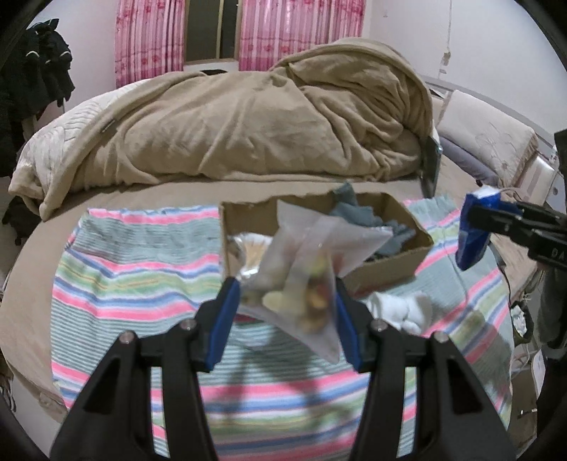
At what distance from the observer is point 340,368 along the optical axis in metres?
0.183

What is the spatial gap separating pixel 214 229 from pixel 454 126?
1573 mm

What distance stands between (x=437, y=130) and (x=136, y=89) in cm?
170.6

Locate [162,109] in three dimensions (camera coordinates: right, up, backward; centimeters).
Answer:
(-28.9, 29.1, -41.1)

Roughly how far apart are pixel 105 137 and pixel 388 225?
0.596m

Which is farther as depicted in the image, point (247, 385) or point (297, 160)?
point (297, 160)

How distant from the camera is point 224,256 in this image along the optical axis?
7.74 inches

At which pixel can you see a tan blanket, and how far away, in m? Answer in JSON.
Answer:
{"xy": [247, 131], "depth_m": 0.423}

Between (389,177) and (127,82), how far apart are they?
294.7 centimetres

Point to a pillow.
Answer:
[488, 138]

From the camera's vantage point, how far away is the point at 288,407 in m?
0.147

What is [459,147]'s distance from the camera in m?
0.953

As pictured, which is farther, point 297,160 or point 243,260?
point 297,160

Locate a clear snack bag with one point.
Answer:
(308, 269)

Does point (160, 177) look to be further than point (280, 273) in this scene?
Yes

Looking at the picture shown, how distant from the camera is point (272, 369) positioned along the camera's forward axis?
17.5 cm

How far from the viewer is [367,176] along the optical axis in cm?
54.7

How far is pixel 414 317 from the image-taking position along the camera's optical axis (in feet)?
0.640

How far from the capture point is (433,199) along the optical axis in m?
0.443

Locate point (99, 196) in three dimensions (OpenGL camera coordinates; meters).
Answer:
(-0.437, 0.080, -0.380)
